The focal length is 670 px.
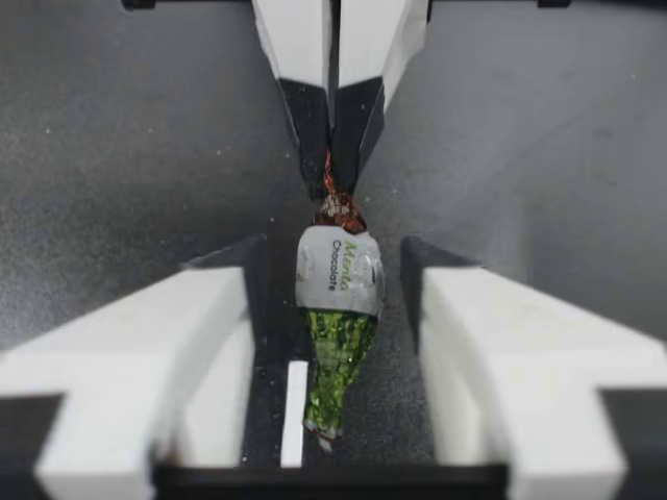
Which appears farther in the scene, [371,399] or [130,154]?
[130,154]

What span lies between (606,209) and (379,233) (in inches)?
5.82

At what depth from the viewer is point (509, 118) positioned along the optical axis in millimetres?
451

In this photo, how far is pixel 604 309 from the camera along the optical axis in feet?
1.232

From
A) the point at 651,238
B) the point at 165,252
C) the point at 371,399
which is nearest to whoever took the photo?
the point at 371,399

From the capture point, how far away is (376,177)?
411 millimetres

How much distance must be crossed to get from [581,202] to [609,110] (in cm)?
9.3

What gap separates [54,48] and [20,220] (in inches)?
5.56

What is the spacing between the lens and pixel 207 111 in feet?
1.395

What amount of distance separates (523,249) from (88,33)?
322 mm

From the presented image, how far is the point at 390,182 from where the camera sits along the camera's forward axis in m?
0.409

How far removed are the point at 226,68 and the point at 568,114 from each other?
23.7 centimetres

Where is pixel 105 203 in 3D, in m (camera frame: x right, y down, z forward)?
(-0.128, -0.032, 0.379)

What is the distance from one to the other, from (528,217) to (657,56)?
206 mm

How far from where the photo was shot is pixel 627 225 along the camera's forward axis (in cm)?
41.1

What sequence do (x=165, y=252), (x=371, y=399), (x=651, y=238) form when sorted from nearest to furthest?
(x=371, y=399) < (x=165, y=252) < (x=651, y=238)

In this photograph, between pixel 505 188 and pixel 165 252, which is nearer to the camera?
pixel 165 252

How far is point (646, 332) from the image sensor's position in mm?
370

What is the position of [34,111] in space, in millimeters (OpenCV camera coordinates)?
(-183, -92, 411)

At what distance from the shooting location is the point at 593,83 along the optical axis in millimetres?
480

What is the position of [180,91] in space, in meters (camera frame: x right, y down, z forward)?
(-0.098, -0.110, 0.433)

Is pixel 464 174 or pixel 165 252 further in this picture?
pixel 464 174

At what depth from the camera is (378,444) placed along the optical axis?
1.050ft
